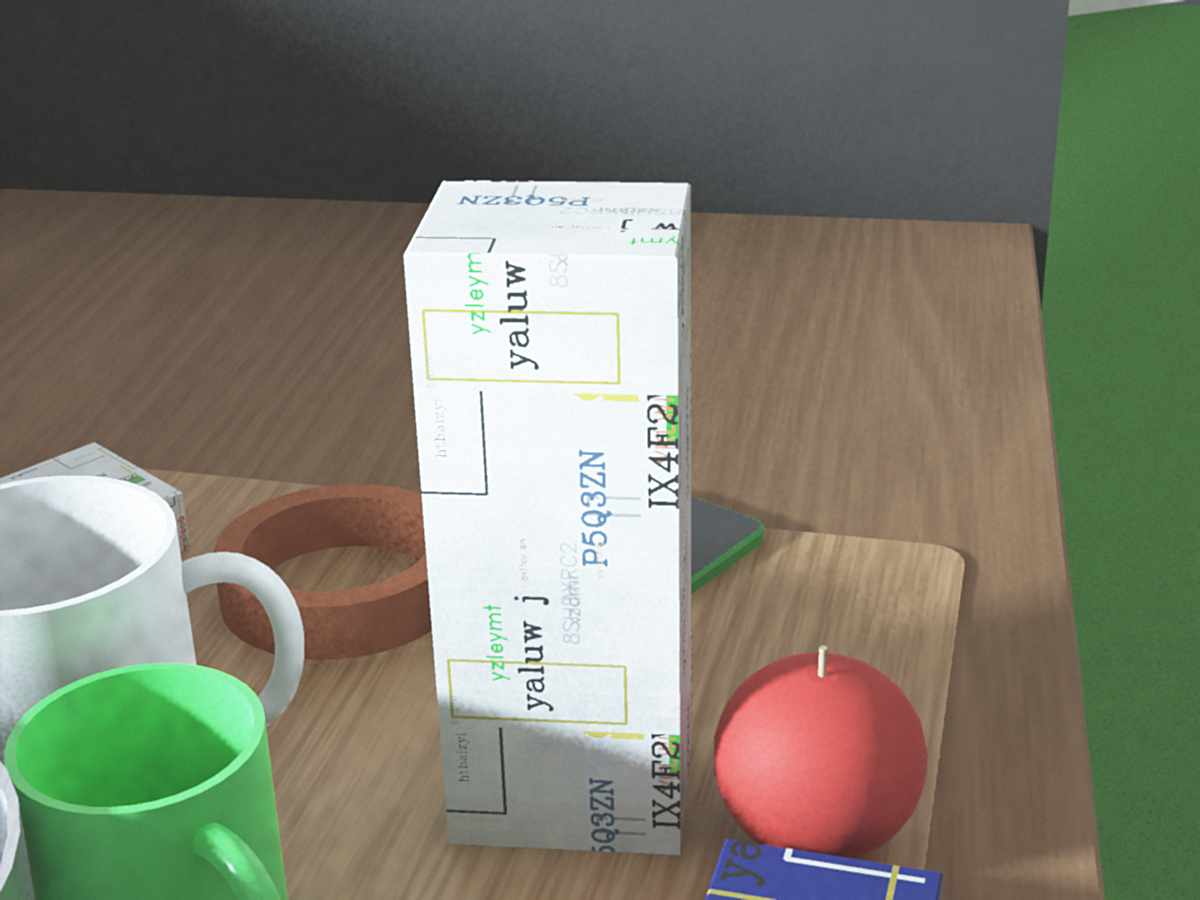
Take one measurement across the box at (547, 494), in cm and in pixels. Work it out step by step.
True size ≈ 21.8 cm
Endpoints: (547, 182), (547, 848)
Size in pixels = 848 - 182 = 666 px
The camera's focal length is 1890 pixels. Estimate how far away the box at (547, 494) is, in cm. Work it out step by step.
Distance = focal length × true size / size in pixels = 1890 × 21.8 / 666 = 61.9 cm
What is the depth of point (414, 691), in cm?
71.0
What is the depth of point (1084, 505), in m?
2.497
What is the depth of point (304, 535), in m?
0.799
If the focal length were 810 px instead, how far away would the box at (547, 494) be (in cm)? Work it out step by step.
Distance = focal length × true size / size in pixels = 810 × 21.8 / 666 = 26.5 cm
